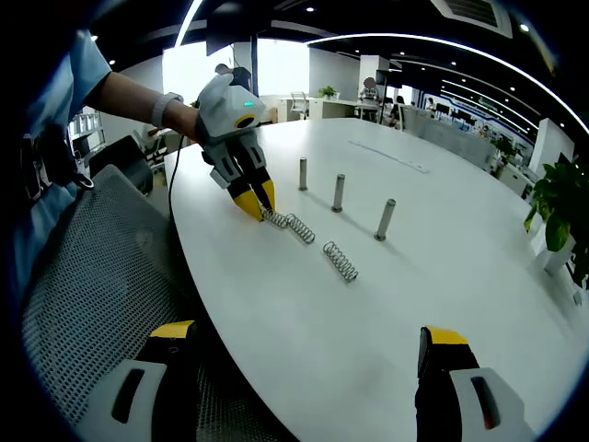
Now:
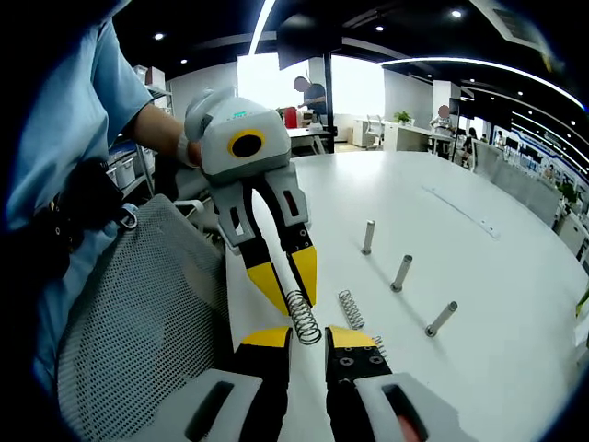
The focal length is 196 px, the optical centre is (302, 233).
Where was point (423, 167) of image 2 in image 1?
[350, 127]
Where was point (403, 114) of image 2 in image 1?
[328, 89]
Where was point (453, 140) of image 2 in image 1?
[379, 108]
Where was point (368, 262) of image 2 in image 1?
[307, 196]
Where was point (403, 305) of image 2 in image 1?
[347, 221]
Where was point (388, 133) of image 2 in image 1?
[313, 108]
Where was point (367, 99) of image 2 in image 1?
[292, 78]
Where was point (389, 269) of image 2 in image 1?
[327, 197]
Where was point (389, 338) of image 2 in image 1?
[342, 242]
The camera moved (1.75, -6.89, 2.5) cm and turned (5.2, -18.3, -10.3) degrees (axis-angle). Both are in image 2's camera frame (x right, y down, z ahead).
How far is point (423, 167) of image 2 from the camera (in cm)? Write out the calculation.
In image 1: (350, 127)
Lens distortion: too large to triangulate
Estimated depth ≈ 70.4 cm
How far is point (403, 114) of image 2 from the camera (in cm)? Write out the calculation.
In image 1: (328, 89)
Lens distortion: too large to triangulate
Estimated depth ≈ 318.7 cm
